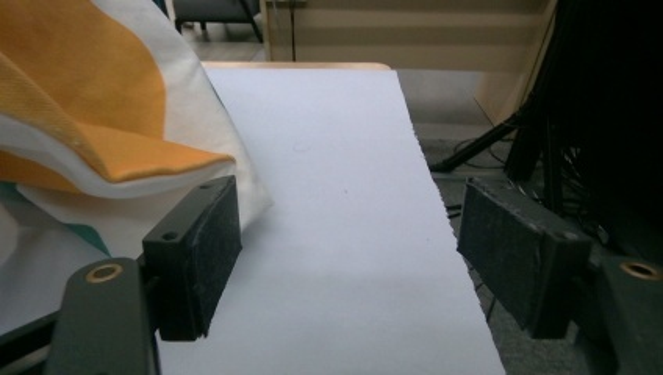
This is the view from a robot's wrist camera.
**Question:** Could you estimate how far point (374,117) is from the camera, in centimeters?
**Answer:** Roughly 30.8 centimeters from the viewpoint.

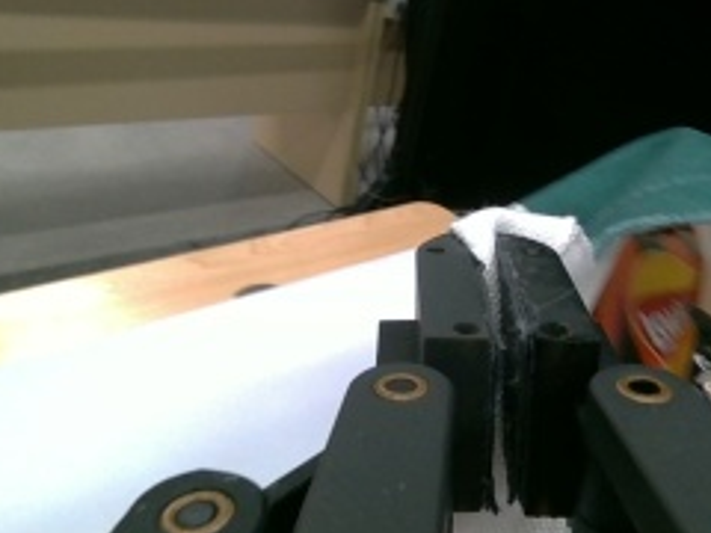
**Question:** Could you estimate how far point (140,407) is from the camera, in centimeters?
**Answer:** Roughly 36.1 centimeters from the viewpoint.

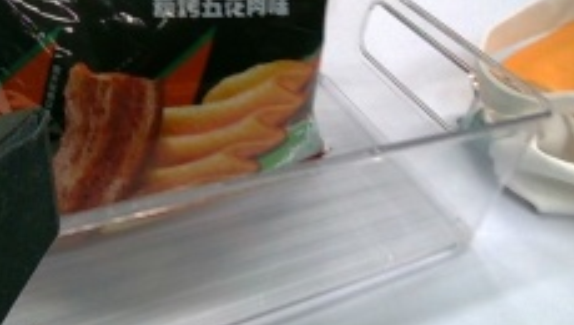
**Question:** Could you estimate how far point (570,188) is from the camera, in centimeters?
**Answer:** Roughly 28.1 centimeters from the viewpoint.

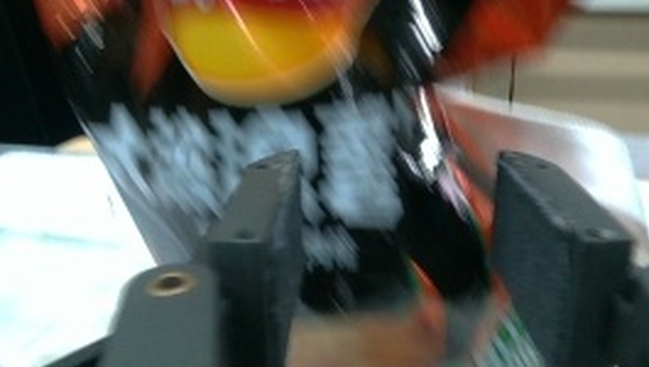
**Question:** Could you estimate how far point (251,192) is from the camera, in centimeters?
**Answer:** Roughly 9.5 centimeters from the viewpoint.

